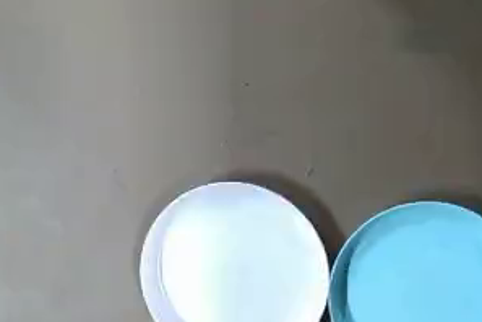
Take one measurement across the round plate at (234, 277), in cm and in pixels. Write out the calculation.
Physical size ≈ 18.3 cm
Edges: (140, 274), (328, 274)
Apparent size = 328 - 140 = 188 px
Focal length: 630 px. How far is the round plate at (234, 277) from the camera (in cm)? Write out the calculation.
Depth = focal length * physical size / apparent size = 630 * 18.3 / 188 = 61.3 cm
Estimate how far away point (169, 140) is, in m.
0.604
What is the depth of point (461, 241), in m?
0.587
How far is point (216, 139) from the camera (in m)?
0.599
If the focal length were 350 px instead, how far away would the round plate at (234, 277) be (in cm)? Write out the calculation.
Depth = focal length * physical size / apparent size = 350 * 18.3 / 188 = 34.1 cm
